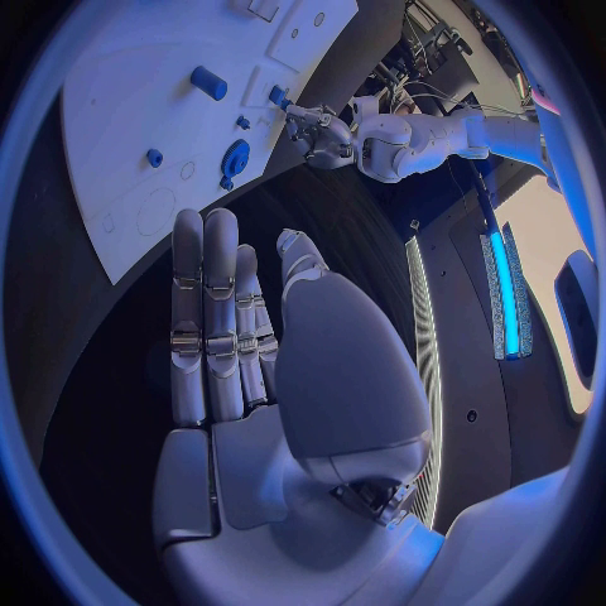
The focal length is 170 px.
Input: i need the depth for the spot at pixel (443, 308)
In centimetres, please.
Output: ~143.2 centimetres
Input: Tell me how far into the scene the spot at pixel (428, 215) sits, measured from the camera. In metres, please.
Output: ~2.331 metres
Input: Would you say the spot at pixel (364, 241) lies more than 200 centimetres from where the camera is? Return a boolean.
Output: false
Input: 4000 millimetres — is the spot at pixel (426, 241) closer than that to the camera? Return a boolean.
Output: true
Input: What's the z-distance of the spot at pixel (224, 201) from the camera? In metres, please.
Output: ~0.337 metres
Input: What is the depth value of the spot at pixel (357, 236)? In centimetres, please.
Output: ~148.0 centimetres
